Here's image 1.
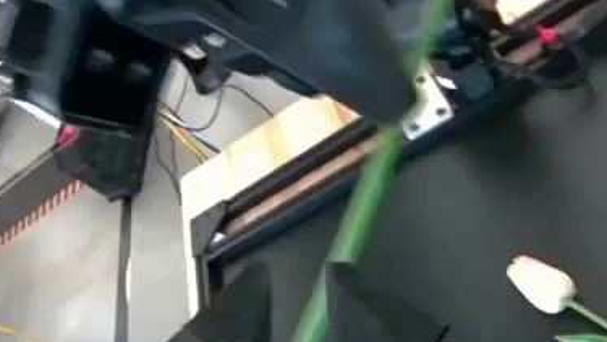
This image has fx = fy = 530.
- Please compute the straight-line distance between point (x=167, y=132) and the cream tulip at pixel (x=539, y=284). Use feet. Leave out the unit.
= 7.5
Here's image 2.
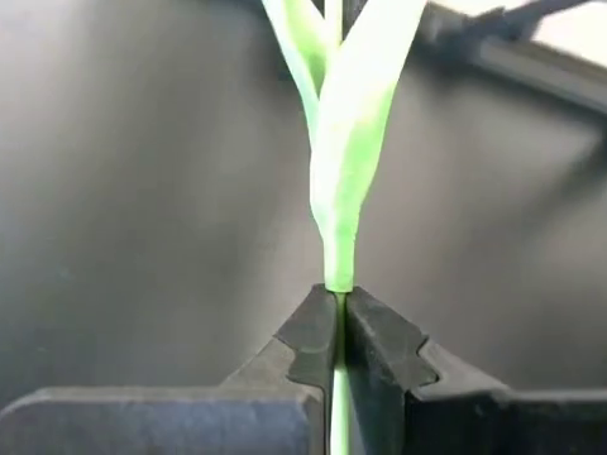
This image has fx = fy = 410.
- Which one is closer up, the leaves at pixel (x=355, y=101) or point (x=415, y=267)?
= leaves at pixel (x=355, y=101)
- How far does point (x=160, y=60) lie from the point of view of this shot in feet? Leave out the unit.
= 1.0
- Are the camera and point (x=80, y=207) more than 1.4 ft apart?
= Nope.
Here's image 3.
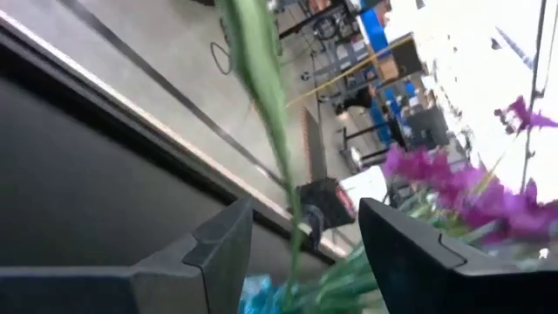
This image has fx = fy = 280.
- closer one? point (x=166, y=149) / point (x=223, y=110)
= point (x=166, y=149)
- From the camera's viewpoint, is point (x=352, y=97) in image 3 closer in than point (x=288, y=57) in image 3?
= Nope.
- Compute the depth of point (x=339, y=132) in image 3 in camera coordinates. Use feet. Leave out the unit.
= 15.7
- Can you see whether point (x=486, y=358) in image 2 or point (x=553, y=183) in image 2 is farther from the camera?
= point (x=553, y=183) in image 2
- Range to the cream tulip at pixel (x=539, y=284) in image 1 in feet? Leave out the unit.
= 1.4
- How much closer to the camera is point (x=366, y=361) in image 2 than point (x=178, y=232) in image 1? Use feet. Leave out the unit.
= 6.6
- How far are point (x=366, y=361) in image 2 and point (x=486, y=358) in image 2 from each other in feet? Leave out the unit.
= 0.7
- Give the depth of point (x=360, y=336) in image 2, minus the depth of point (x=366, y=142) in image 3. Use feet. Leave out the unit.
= -17.9
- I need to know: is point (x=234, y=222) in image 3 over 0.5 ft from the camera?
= Nope.
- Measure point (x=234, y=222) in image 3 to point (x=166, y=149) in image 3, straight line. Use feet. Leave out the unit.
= 0.8
